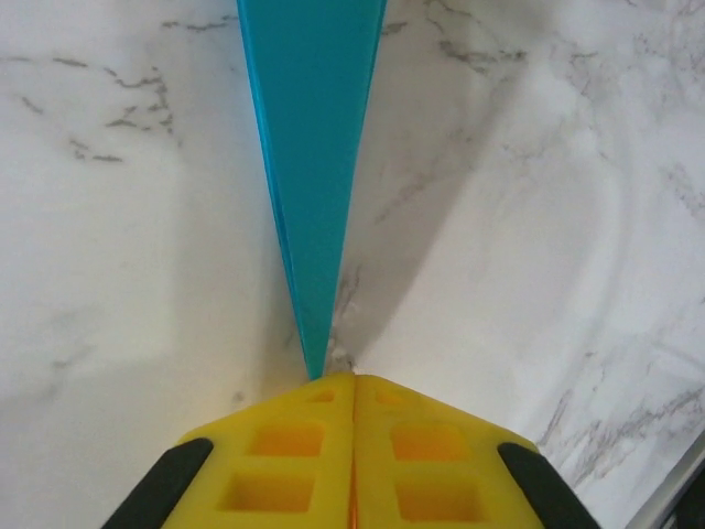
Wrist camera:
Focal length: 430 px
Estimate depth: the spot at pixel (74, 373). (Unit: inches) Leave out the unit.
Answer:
2.7
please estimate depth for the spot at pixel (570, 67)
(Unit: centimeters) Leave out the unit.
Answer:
11.9
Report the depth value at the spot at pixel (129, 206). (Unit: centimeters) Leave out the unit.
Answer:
6.8
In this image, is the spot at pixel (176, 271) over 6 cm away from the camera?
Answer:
yes
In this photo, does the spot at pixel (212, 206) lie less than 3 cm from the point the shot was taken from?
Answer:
no
